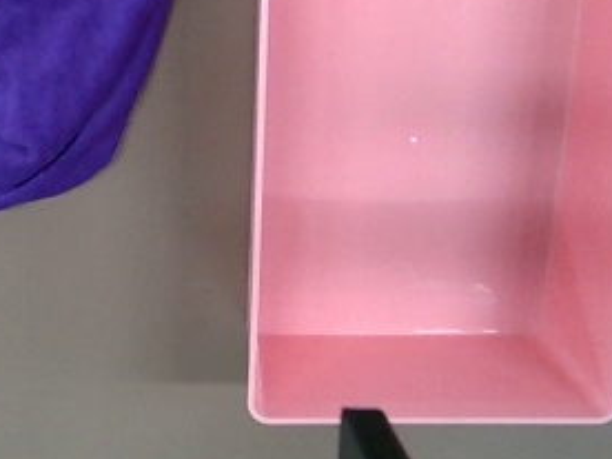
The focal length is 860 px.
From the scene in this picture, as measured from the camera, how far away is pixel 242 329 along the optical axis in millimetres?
666

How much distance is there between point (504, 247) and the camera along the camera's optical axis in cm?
66.8

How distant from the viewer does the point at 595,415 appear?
614 mm

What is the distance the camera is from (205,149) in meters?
0.609

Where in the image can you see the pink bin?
(258,240)

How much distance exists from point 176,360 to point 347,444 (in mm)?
533

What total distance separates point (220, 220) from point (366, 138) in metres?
0.120

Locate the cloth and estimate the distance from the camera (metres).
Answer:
(25, 67), 0.553 metres

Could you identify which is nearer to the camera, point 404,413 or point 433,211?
point 404,413

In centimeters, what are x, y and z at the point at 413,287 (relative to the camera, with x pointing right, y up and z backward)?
(7.7, -4.1, -67.0)

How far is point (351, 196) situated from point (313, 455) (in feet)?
0.715

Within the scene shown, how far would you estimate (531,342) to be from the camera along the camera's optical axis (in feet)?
2.259

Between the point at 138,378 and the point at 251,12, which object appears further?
the point at 138,378

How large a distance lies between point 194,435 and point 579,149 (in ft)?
1.170

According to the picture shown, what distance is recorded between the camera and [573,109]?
632mm

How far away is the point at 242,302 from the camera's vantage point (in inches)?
25.87

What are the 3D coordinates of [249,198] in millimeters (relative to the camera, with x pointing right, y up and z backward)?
(-42, 23, -627)

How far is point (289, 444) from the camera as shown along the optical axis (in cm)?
70.9

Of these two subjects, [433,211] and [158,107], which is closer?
[158,107]
